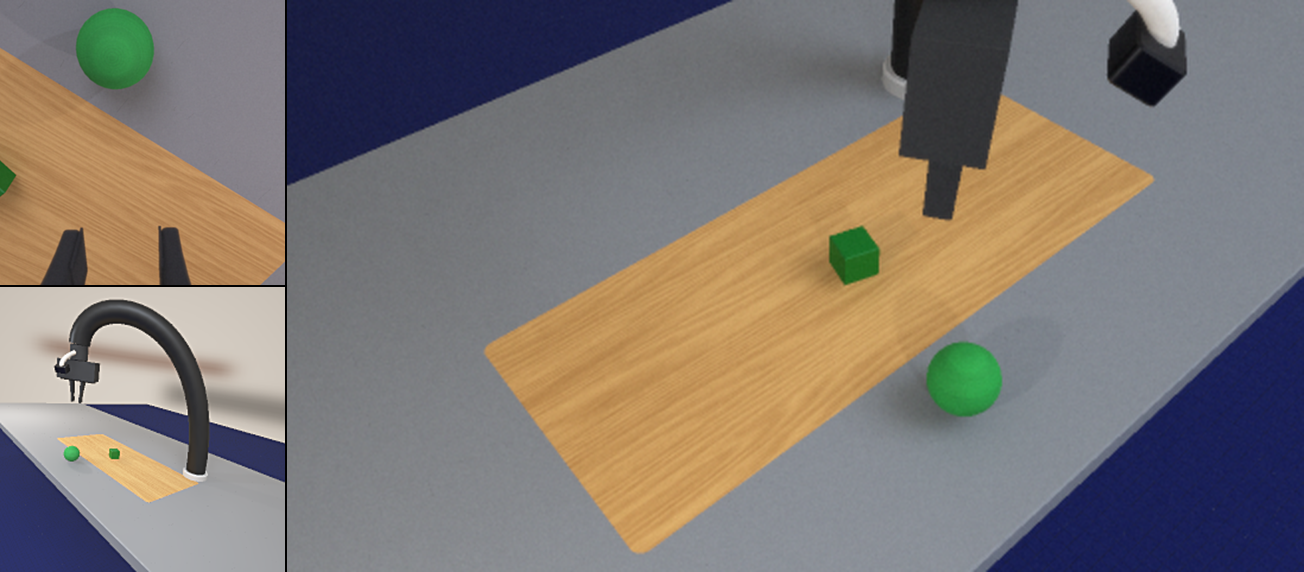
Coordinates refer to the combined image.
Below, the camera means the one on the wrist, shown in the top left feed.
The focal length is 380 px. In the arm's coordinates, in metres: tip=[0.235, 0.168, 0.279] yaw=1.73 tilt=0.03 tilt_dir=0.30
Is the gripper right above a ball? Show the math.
Ball: at (115, 48)
Going straight down, the gripper lands at: (135, 84)
Gap right in the image ≈ -0.010 m
Gap up in the image ≈ 0.039 m
Image right, in the arm's axes = (cos(yaw), sin(yaw)) = (cos(1.73), sin(1.73)) = (-0.159, 0.987)
Image up, in the arm's axes = (-sin(yaw), cos(yaw)) = (-0.987, -0.159)
Move = gap right × image right + gap up × image up = -0.010 × (-0.159, 0.987) + 0.039 × (-0.987, -0.159) = (-0.037, -0.016) m
Target = tip + move = (0.235, 0.168) + (-0.037, -0.016) = (0.198, 0.152) m
Length of the move = √((-0.037)² + (-0.016)²) = 0.040 m
Lined up (within 0.02 m)? 0.040 ≥ 0.02, so no
